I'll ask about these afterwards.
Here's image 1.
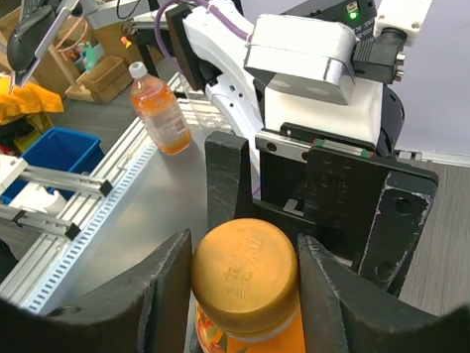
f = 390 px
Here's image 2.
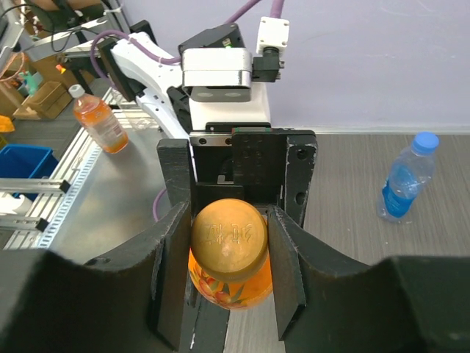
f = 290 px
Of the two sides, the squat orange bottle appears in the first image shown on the left.
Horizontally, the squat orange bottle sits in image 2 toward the left.
